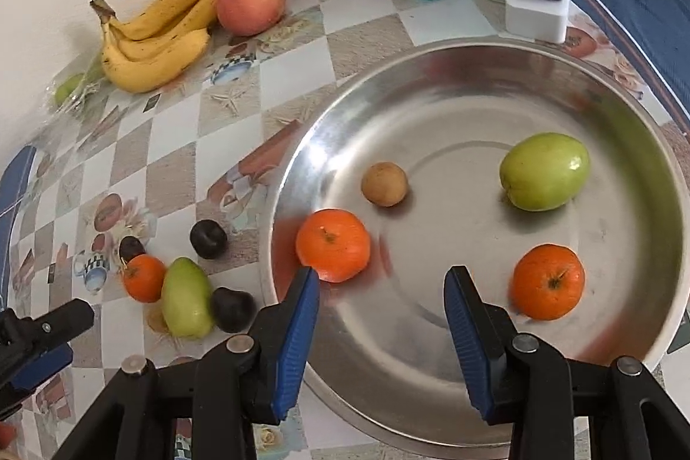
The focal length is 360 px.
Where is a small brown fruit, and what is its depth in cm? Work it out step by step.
Position in the image: (385, 186)
Edge pixels: (367, 169), (402, 199)
Apparent span = sqrt((402 - 367)^2 + (199 - 169)^2) = 46 px
Physical span ≈ 2.6 cm
Depth = focal length * physical span / apparent span = 360 * 2.6 / 46 = 20.3 cm
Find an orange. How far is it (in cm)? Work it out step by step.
Position in the image: (332, 242)
Edge pixels: (305, 221), (364, 268)
Apparent span = sqrt((364 - 305)^2 + (268 - 221)^2) = 75 px
Physical span ≈ 4.0 cm
Depth = focal length * physical span / apparent span = 360 * 4.0 / 75 = 19.2 cm
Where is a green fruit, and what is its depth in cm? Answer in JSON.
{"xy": [545, 170], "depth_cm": 16.3}
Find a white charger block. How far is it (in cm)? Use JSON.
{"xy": [535, 19], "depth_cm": 23.0}
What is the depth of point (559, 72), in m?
0.20
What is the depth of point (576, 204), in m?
0.19
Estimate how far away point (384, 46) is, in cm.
27.6
